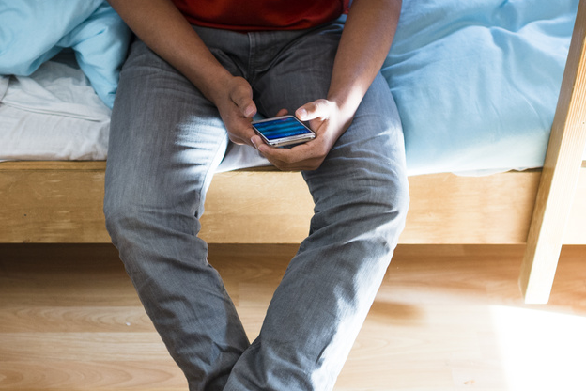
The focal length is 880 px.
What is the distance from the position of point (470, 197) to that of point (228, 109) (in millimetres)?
441

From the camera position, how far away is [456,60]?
151 centimetres

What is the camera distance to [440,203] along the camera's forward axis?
4.91 feet

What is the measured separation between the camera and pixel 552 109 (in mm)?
1461

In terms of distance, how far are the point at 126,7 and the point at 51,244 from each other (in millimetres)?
564

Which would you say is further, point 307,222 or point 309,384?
point 307,222

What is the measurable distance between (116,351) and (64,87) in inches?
18.2

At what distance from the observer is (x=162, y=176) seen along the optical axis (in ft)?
4.21

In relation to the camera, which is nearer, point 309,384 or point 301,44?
point 309,384

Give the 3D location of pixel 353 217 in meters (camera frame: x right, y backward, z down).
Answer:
(0.09, -1.28, 0.03)

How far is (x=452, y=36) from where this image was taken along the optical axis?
1571 millimetres

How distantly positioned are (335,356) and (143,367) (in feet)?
1.43

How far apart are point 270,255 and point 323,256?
500 millimetres

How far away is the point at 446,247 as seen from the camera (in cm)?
179

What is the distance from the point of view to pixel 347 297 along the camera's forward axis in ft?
3.98

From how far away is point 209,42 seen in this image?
4.83 feet

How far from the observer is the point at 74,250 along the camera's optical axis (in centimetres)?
175

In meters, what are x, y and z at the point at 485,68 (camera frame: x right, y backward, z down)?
(0.31, -1.50, -0.21)

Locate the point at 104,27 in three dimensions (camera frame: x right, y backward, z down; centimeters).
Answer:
(-32, -149, -28)

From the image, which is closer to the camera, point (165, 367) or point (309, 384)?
point (309, 384)

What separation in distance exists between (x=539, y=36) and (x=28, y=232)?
3.08 feet
